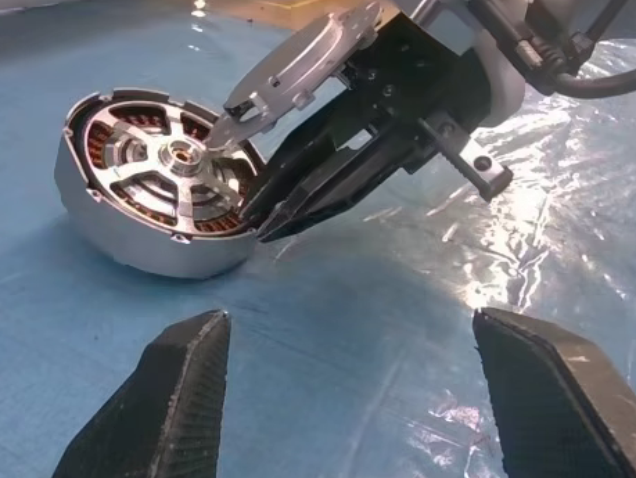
**Which is farther from the spot the photo was taken from, the lid at (299, 65) or the spot at pixel (277, 241)? Reply in plain English.**
the spot at pixel (277, 241)

**If I'm looking through this camera, how far away is the spoked rotor at (166, 165)? Reply in plain English.**
Depth: 22.5 cm.

**How far is the motor housing at (154, 190) from where the picture was taken? Reply in plain English.**
The depth is 21.9 cm.

**Estimate the distance between the camera and the spot at pixel (119, 444). Reply in plain English.**
Somewhere near 6.5 cm.

